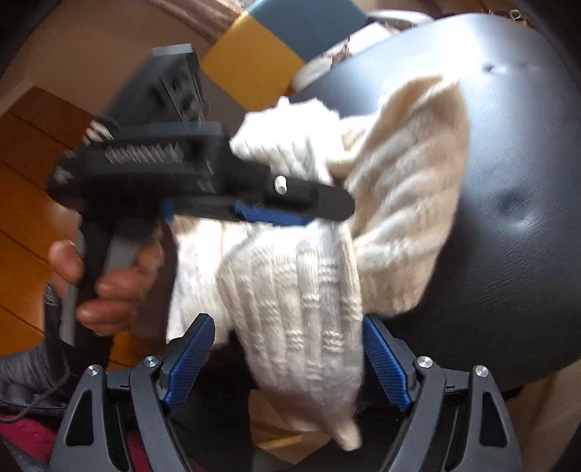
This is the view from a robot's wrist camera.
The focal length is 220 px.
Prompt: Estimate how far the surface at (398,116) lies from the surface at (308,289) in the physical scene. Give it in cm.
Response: approximately 10.5 cm

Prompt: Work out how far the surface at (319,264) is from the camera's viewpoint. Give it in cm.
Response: approximately 11.4 cm

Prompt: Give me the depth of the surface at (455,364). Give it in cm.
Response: approximately 8.3 cm

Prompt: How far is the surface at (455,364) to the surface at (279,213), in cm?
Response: approximately 12.5 cm

